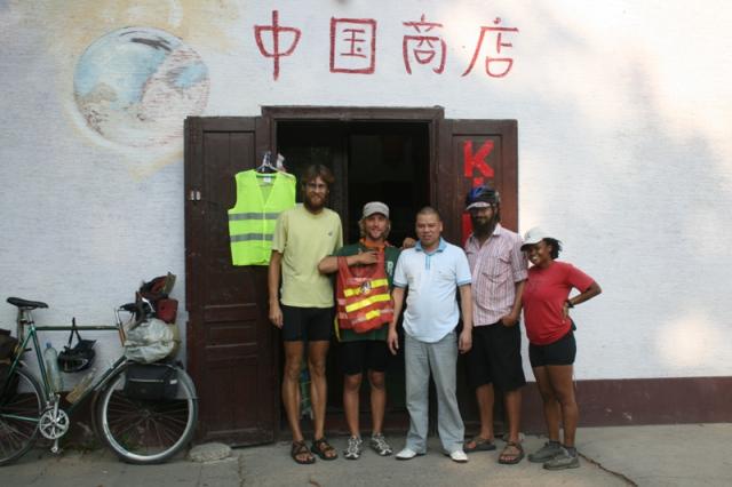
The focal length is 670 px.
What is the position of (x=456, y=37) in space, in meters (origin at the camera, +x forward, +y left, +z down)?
(5.32, -0.72, -1.64)

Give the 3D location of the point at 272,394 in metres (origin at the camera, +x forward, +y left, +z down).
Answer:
(5.04, 0.70, 1.14)

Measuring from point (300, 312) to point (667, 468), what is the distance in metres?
2.71

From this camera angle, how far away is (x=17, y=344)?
15.6 feet

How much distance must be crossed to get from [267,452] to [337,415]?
0.64m

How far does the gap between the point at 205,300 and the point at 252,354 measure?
539 millimetres

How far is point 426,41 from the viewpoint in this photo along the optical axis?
5273 millimetres

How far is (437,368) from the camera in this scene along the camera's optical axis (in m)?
4.62

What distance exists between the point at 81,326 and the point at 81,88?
69.8 inches

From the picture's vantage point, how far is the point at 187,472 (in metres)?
4.52

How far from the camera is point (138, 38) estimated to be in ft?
16.6

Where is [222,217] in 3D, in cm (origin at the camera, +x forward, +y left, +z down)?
(501, 107, -19)

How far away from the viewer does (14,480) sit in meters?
4.36

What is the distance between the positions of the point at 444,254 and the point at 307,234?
38.2 inches

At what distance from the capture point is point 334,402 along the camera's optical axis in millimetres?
5879

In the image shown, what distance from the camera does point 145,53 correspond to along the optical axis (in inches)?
199

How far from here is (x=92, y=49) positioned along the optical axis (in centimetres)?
503

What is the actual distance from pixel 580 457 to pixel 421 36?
11.1 feet

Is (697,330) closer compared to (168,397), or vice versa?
(168,397)
